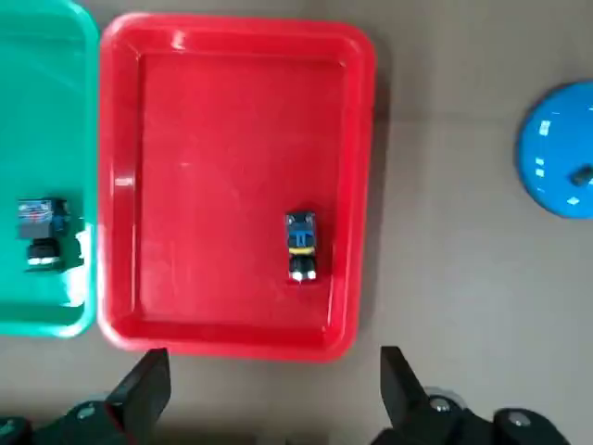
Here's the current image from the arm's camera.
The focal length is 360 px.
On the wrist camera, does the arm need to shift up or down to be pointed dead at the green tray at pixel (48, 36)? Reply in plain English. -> Up, in its own frame.
